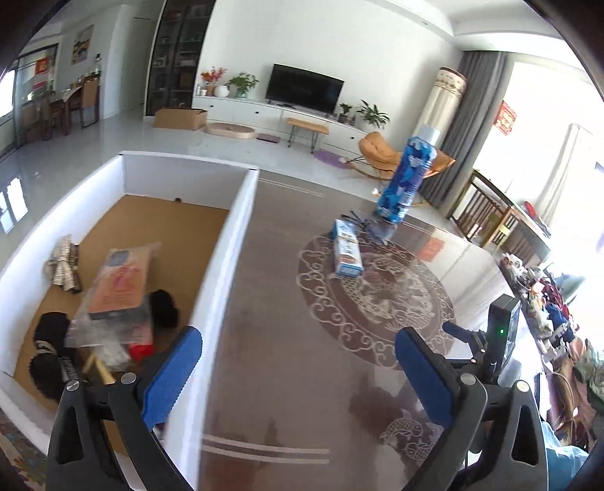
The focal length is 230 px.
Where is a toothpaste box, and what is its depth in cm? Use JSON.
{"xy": [346, 251], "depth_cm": 42.2}
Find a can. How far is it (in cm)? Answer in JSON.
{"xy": [406, 178], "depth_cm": 53.1}
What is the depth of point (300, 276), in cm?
38.1
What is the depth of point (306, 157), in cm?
229.0
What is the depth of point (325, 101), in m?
2.357
